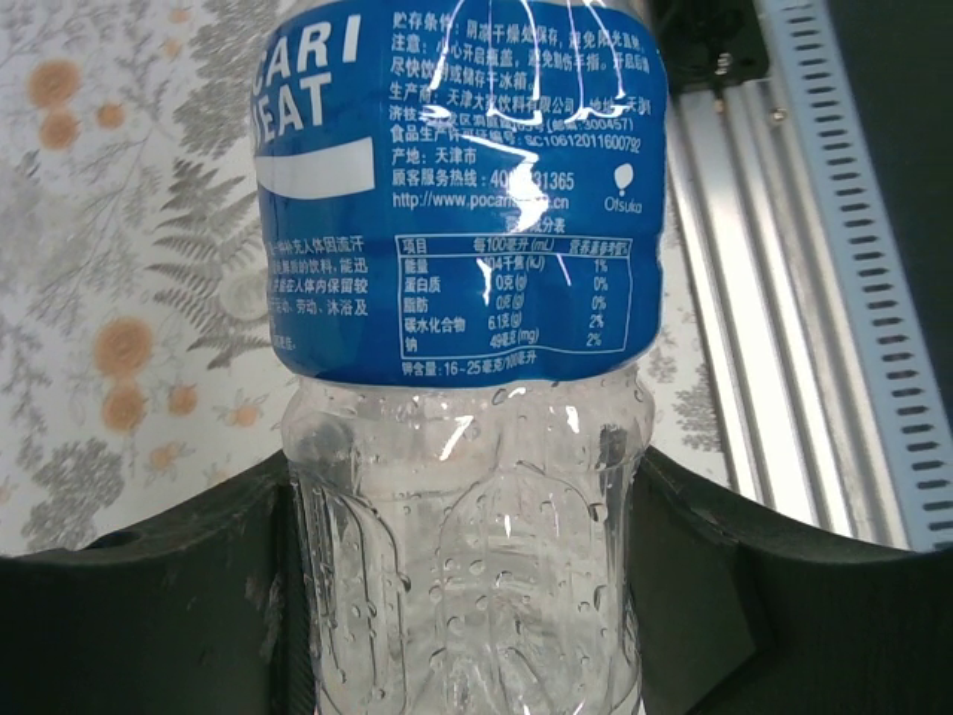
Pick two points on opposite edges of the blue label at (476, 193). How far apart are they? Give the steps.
True size ≈ 5.5 cm
Edge pixels: (259, 193), (663, 193)
Apparent size = 663 - 259 = 404 px
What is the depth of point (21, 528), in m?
0.361
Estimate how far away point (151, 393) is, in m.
0.374
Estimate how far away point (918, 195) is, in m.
0.374
